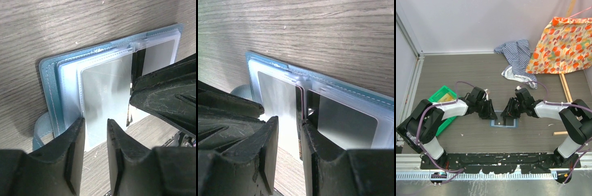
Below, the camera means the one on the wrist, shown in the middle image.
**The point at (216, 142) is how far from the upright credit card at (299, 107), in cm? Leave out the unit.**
8.2

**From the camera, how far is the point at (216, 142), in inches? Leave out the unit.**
6.2

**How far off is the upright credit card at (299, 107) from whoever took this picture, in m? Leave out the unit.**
0.158

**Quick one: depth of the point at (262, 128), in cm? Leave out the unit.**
11.5

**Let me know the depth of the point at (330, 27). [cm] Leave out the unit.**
10.7

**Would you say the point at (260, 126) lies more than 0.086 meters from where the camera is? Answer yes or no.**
yes

